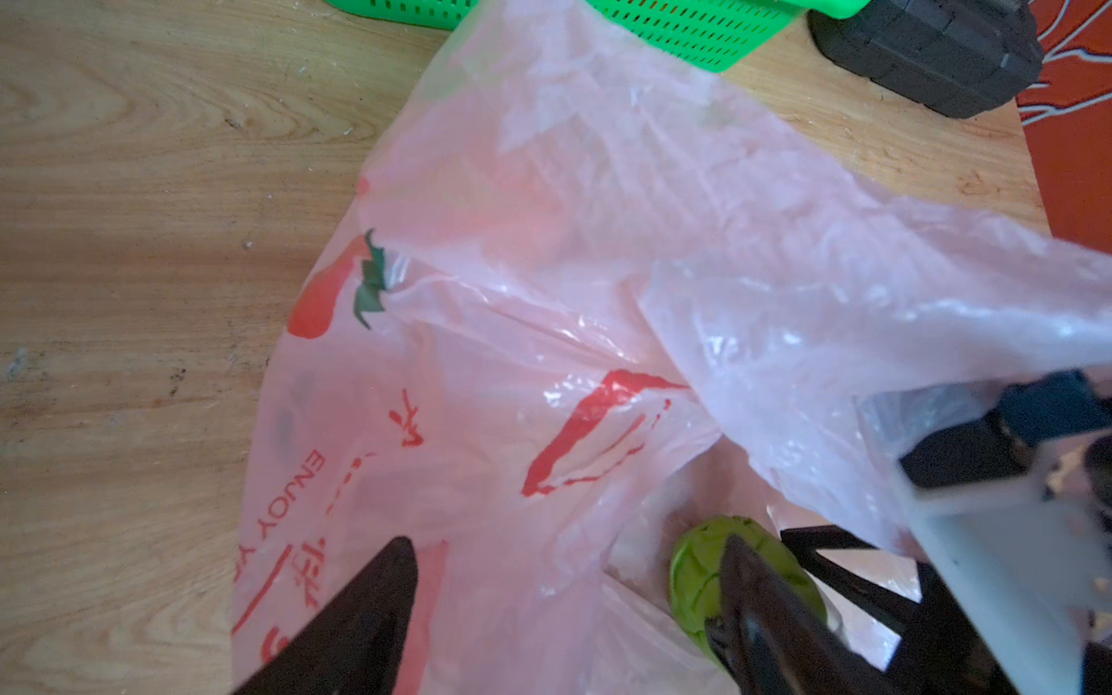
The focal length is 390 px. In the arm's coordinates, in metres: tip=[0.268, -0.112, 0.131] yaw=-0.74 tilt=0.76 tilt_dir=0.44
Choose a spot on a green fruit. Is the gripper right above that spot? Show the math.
Green fruit: pixel (698, 572)
Spot straight below the gripper: (482, 491)
Error right in the picture ≈ 0.103 m
Error up in the picture ≈ -0.036 m
Picture right, in the arm's axes = (cos(yaw), sin(yaw)) = (cos(-0.74), sin(-0.74)) = (0.738, -0.674)
Picture up, in the arm's axes = (-sin(yaw), cos(yaw)) = (0.674, 0.738)
Move = error right · picture right + error up · picture up = 0.103 · (0.738, -0.674) + (-0.036) · (0.674, 0.738) = (0.052, -0.096) m
Goal = tip + move = (0.268, -0.112) + (0.052, -0.096) = (0.320, -0.208) m
Distance to move = √(0.052² + (-0.096)²) = 0.109 m
Lined up (within 0.02 m)? 0.109 ≥ 0.02, so no
